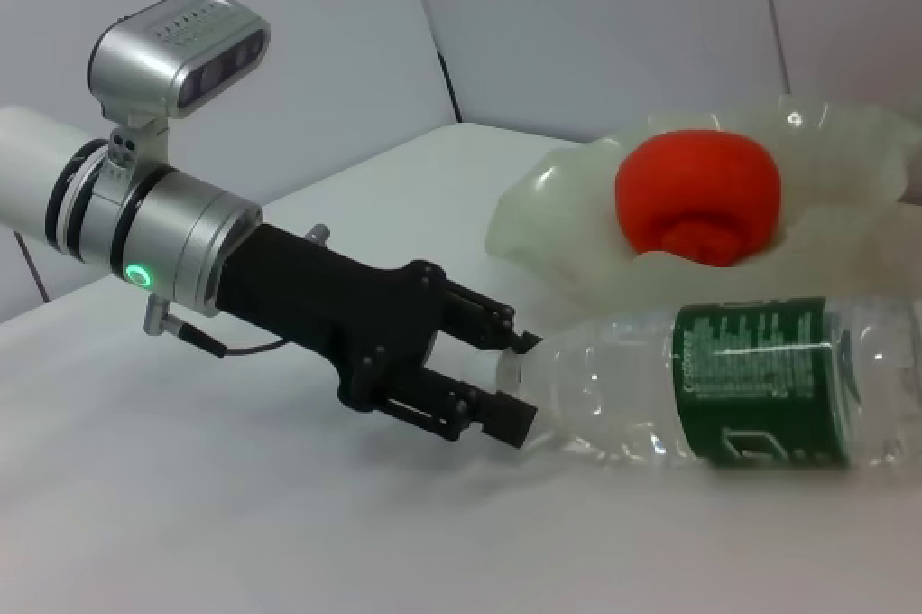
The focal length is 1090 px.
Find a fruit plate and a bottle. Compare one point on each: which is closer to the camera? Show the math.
Fruit plate: pixel (847, 239), depth ≈ 50.0 cm
Bottle: pixel (811, 380), depth ≈ 39.7 cm
Depths: 39.7 < 50.0
Closer to the camera: bottle
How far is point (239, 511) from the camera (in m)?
0.51
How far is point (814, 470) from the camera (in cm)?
41.6
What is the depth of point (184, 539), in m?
0.51
